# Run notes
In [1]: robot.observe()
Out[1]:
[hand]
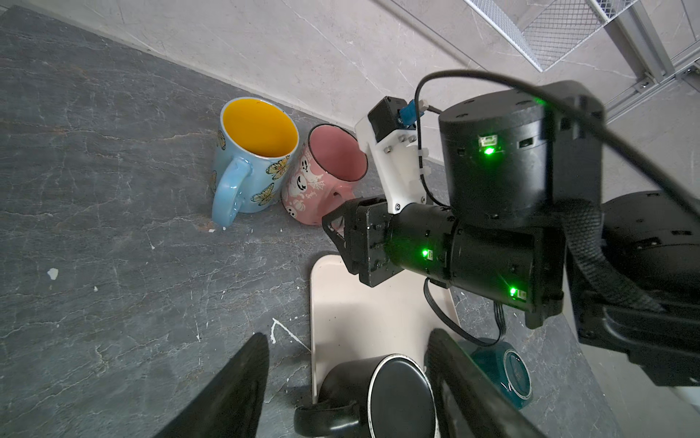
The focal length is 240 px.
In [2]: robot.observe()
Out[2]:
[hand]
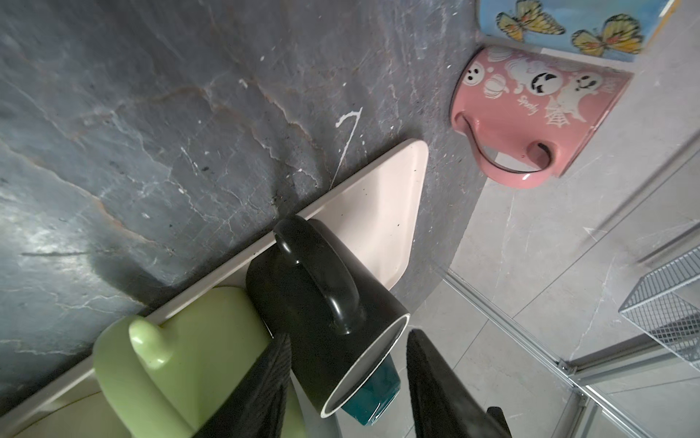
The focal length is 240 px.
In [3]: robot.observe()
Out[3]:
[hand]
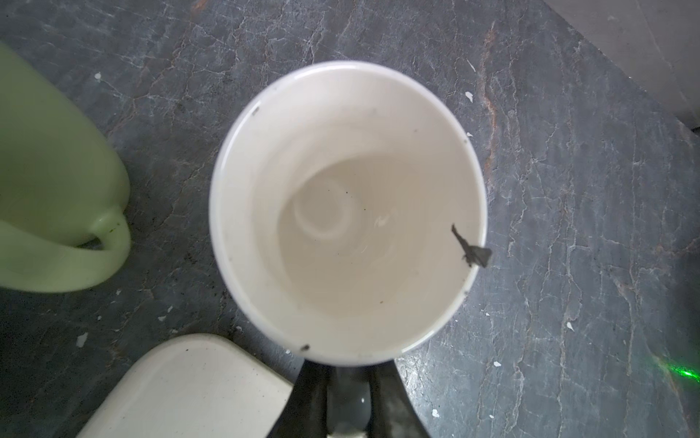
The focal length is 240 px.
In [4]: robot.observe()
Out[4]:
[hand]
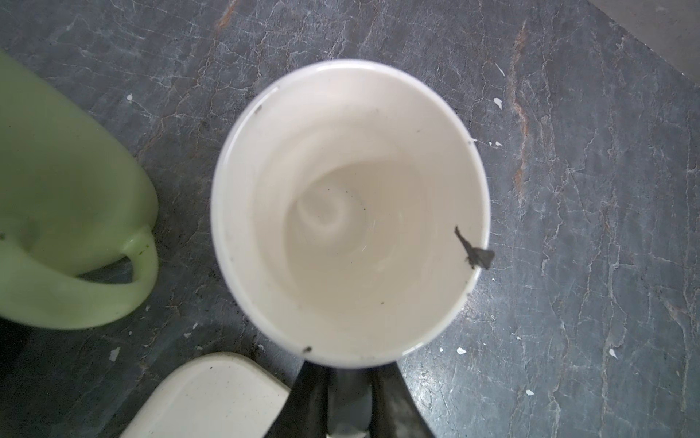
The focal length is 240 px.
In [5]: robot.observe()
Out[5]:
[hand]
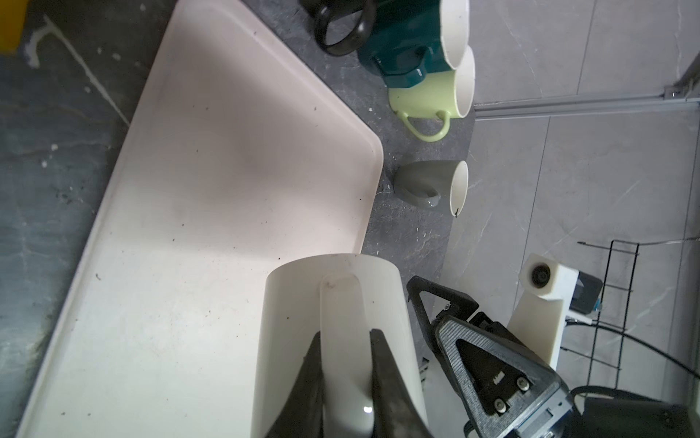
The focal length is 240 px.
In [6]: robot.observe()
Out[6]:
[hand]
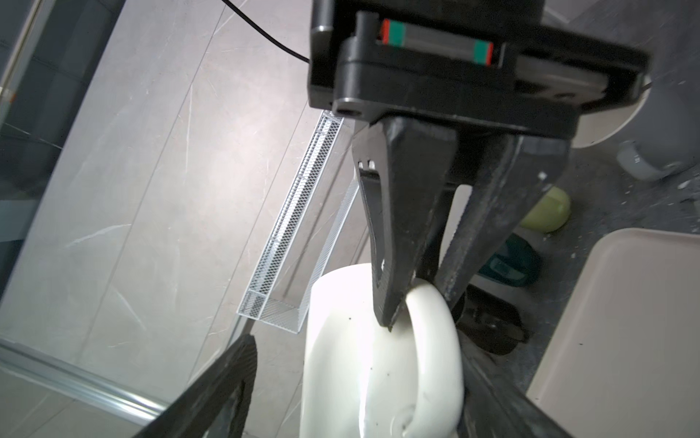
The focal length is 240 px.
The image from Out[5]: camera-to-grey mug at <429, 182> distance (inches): 14.5
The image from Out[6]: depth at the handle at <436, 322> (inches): 3.3
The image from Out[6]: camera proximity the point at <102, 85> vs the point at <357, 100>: point at <357, 100>
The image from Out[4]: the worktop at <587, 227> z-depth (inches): 8.2
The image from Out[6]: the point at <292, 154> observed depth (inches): 23.7
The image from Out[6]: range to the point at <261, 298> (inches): 21.9
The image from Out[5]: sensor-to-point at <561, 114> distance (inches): 26.1
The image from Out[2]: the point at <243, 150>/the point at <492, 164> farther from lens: point at <492, 164>
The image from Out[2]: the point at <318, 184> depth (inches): 7.4
